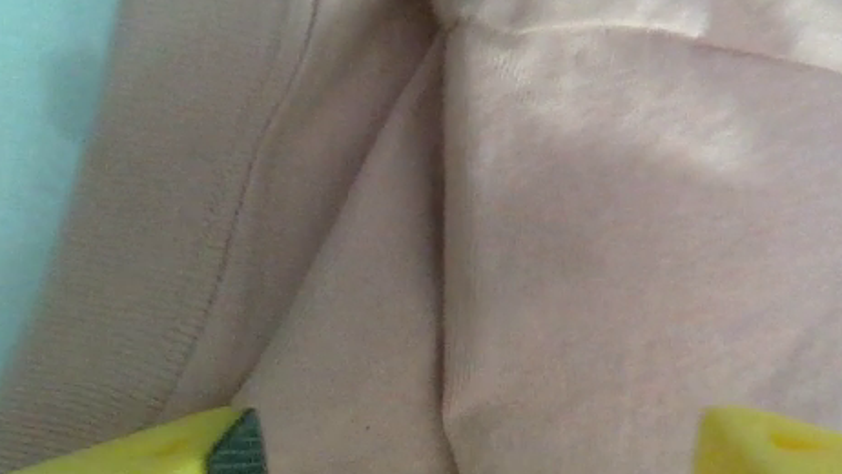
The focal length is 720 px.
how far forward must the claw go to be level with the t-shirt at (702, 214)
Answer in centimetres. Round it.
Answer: 5cm
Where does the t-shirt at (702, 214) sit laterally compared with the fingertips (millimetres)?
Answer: right: 42mm
